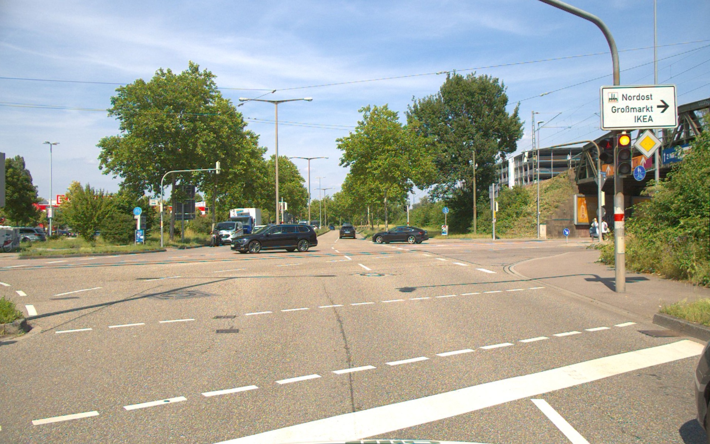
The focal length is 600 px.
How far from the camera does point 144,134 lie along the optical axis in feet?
151

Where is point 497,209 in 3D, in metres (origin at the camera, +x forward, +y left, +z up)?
(60.42, -13.88, 0.85)

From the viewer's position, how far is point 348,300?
11.3 m

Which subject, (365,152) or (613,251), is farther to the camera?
(365,152)

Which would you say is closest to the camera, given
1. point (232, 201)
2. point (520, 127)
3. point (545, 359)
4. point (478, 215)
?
point (545, 359)

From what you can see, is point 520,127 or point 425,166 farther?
point 520,127

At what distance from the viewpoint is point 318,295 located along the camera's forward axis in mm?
12081

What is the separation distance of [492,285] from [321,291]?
13.6 feet

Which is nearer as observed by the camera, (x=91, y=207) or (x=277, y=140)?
(x=277, y=140)

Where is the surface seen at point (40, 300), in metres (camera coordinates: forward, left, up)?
(11.59, 6.22, -1.52)

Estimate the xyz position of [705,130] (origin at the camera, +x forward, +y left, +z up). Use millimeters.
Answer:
(22161, -12788, 3101)

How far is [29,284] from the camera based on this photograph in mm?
14946

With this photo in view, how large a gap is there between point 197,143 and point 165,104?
3.55 m

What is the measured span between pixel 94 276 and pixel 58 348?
1071 cm

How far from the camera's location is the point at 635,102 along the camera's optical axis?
481 inches

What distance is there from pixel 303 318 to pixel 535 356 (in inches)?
153

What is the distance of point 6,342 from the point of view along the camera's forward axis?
24.9 ft

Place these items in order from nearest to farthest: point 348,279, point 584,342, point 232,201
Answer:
1. point 584,342
2. point 348,279
3. point 232,201

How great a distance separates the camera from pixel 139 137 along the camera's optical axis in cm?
4611

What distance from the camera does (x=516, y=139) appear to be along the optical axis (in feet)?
222

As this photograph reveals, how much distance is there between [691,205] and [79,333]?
15.4 meters

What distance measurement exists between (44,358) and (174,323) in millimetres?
2366

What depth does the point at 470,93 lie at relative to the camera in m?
63.7
